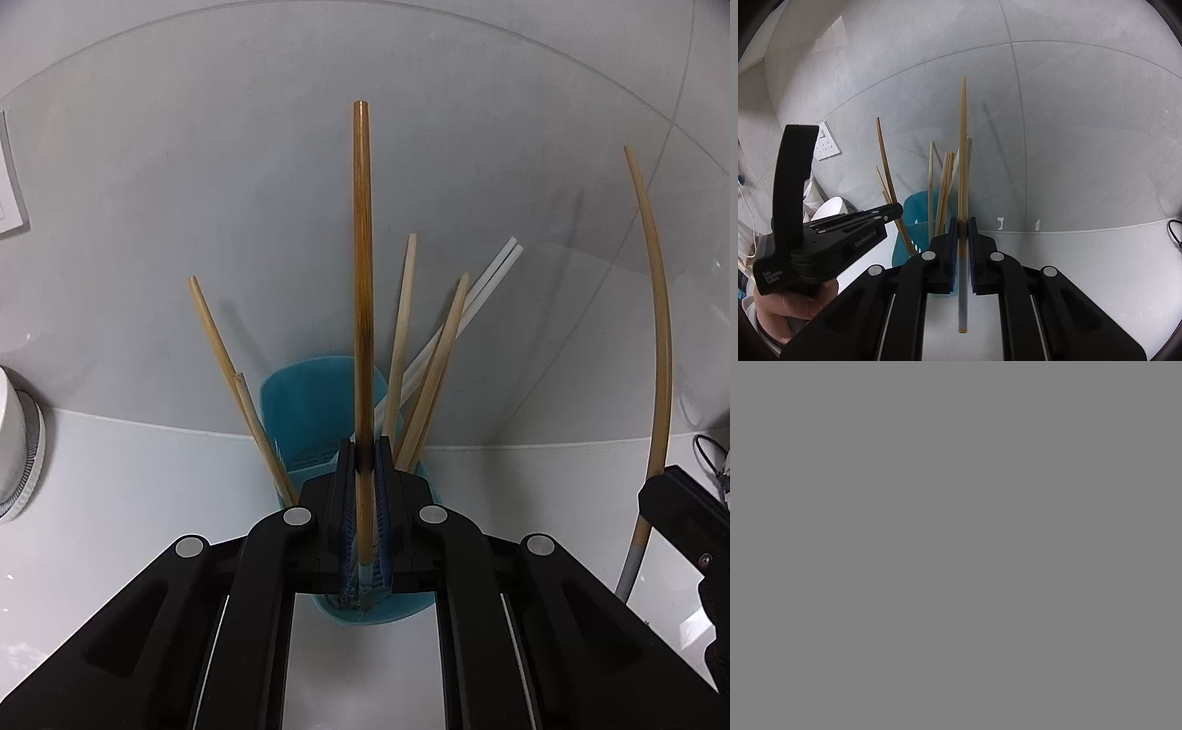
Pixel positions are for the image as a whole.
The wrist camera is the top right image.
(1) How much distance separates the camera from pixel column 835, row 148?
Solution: The camera is 31.6 centimetres from pixel column 835, row 148.
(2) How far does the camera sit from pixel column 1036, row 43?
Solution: Depth: 12.6 centimetres.
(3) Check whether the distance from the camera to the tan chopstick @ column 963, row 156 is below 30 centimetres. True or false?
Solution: true
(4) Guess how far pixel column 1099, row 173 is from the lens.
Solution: Looks like 20.2 centimetres.
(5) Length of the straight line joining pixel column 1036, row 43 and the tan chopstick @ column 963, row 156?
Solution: I get 14.8 centimetres.
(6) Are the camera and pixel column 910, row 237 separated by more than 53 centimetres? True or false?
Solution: false
